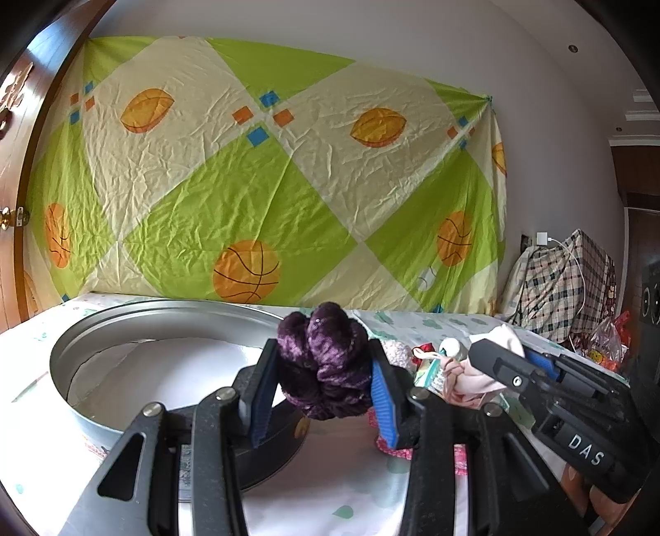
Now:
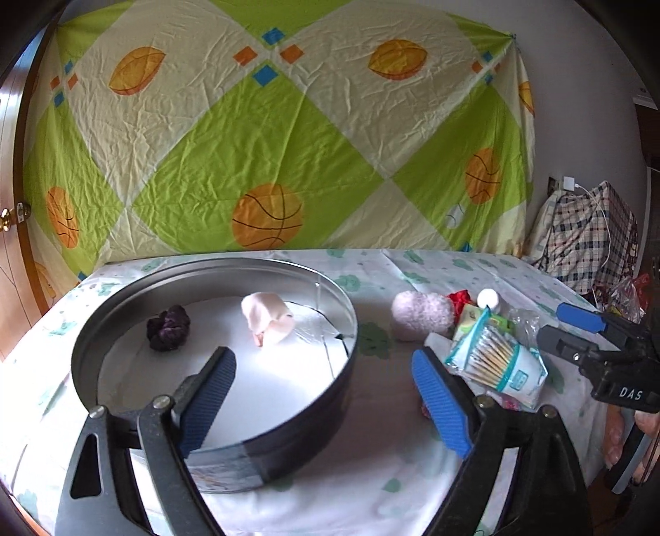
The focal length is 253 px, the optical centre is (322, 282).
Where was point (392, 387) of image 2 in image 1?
[350, 426]
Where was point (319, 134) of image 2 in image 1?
[300, 197]
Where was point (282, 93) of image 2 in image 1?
[270, 155]
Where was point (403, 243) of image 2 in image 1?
[375, 305]
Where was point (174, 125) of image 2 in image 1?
[172, 171]
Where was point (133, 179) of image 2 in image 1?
[128, 215]
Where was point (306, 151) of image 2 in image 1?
[287, 213]
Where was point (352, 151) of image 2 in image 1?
[329, 214]
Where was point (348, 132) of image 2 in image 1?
[327, 196]
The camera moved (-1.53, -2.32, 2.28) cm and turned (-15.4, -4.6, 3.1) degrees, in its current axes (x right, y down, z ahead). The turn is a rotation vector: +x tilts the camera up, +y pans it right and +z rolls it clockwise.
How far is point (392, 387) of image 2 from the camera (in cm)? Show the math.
In image 1: (350, 426)
Lens distortion: too large to triangulate
Estimated depth ~ 21.4 cm
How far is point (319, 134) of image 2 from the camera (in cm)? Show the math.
In image 1: (300, 197)
Lens distortion: too large to triangulate
Estimated depth ~ 42.2 cm
